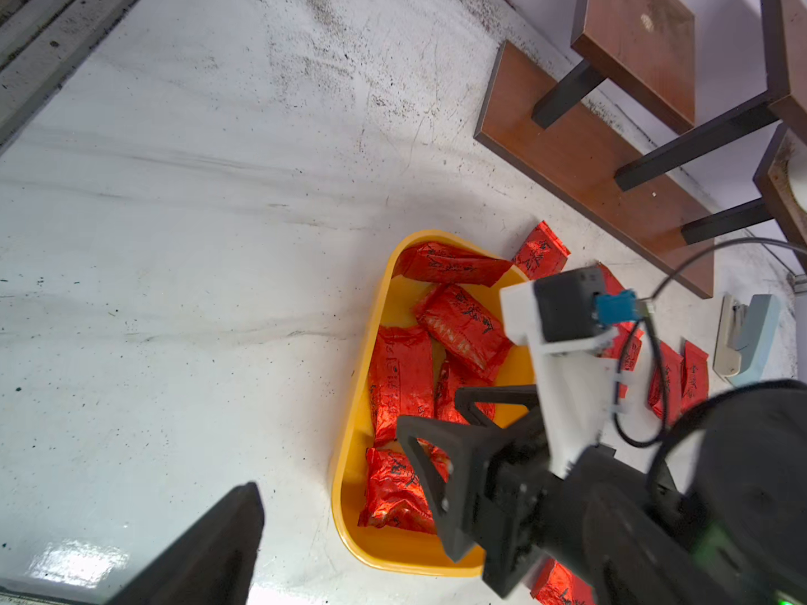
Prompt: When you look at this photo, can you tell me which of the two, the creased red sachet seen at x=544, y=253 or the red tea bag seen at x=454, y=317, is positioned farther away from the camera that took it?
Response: creased red sachet

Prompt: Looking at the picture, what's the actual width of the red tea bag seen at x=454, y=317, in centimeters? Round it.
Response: 6

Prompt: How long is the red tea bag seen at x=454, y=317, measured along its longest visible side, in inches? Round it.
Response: 4

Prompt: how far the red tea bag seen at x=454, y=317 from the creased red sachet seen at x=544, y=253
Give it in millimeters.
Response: 150

